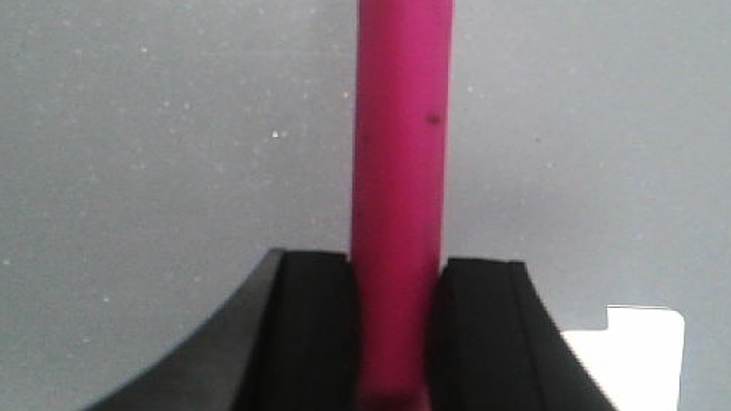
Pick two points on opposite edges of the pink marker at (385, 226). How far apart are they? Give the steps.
Actual size ≈ 1.4 cm
Edges: (353, 226), (440, 228)
Apparent size = √((440 − 353)² + (228 − 226)²) = 87 px
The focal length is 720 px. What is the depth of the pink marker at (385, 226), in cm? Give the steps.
Depth = focal length × actual size / apparent size = 720 × 1.4 / 87 = 11.6 cm
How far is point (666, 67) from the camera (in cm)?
13.0
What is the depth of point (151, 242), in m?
0.123
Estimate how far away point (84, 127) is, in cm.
12.1
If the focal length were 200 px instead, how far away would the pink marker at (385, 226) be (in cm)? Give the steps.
Depth = focal length × actual size / apparent size = 200 × 1.4 / 87 = 3.2 cm
